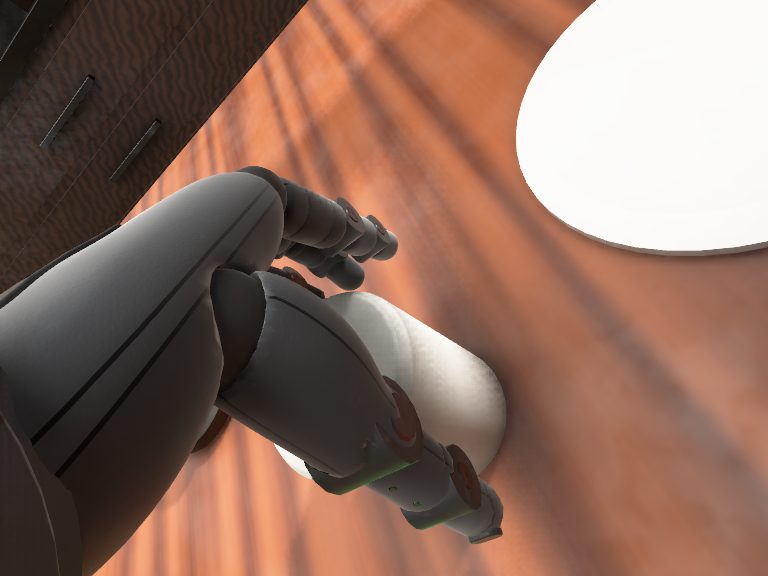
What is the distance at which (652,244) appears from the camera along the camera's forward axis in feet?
0.630

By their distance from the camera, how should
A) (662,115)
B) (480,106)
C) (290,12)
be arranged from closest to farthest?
(662,115), (480,106), (290,12)

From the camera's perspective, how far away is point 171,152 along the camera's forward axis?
1997mm

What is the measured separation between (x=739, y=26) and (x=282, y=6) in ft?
6.233

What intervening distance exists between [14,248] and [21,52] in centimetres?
93.7

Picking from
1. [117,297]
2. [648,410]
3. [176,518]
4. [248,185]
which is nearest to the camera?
[117,297]

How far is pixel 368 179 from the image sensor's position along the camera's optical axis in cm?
34.1

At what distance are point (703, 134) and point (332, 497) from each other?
257 millimetres

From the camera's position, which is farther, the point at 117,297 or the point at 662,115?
the point at 662,115

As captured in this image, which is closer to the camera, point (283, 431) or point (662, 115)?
point (283, 431)

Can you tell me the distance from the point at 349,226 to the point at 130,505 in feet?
0.397

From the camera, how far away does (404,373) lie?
0.487 feet

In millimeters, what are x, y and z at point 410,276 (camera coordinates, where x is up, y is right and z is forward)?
(7, 17, 280)

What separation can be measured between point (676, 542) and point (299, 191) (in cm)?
17.9

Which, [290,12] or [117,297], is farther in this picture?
[290,12]

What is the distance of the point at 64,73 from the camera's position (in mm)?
1654

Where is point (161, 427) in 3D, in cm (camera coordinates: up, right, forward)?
(-2.0, -3.1, 6.3)

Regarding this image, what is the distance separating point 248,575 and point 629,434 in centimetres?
23.4

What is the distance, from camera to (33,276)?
74 millimetres

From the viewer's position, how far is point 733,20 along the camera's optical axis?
0.664ft

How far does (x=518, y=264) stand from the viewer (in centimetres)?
23.7

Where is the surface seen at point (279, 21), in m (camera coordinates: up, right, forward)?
(1.055, -0.414, 1.772)

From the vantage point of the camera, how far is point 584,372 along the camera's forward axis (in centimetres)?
19.8
